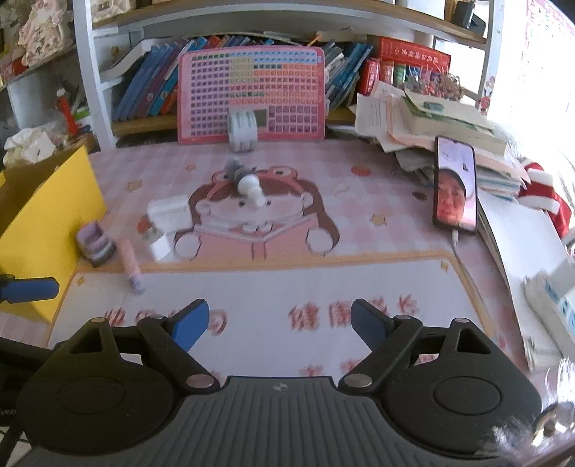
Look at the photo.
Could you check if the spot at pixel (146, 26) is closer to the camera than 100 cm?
yes

